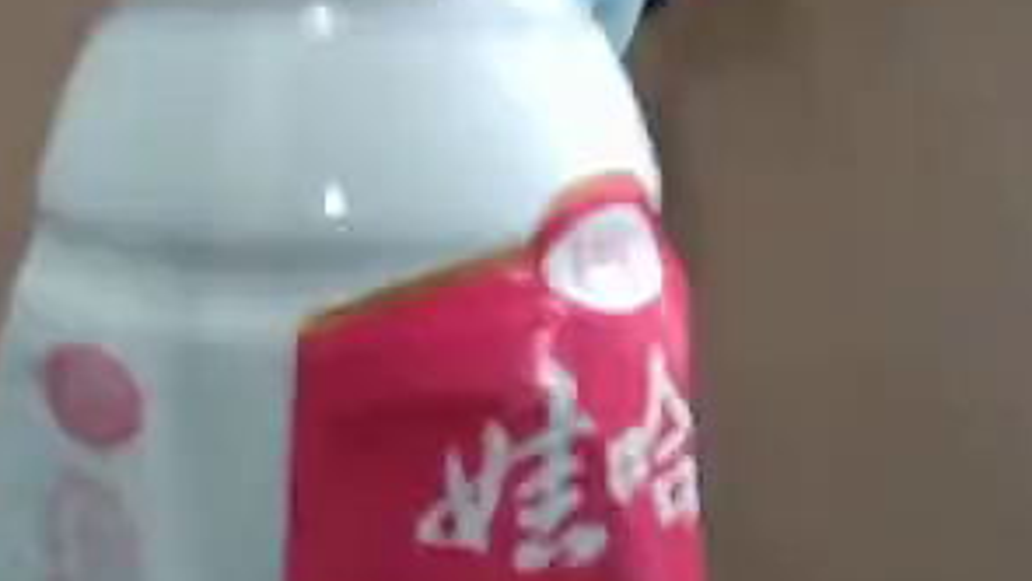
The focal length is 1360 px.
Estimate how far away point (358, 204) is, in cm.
8.4
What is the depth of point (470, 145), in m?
0.09
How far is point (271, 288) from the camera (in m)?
0.08
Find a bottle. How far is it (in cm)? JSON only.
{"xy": [162, 460], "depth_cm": 8.5}
